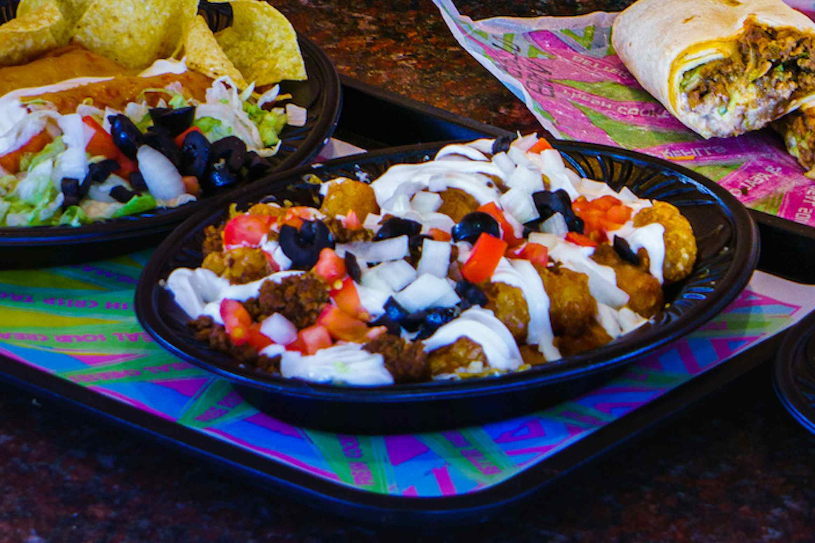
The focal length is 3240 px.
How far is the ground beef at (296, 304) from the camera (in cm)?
97.1
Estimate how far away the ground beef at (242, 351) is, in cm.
96.4
